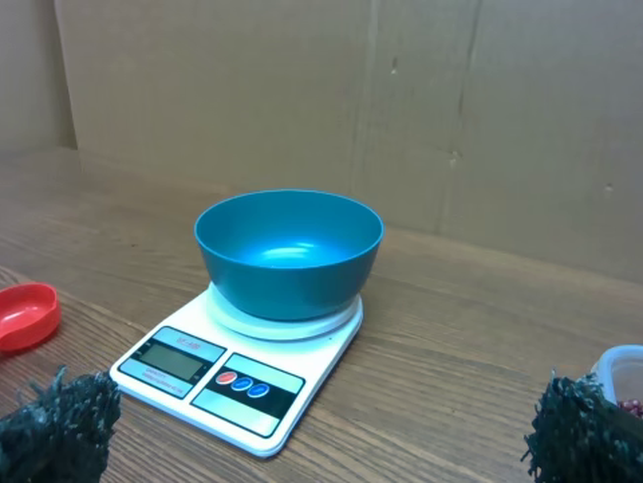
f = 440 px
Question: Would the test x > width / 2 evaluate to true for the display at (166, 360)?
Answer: no

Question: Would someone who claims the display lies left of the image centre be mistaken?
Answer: no

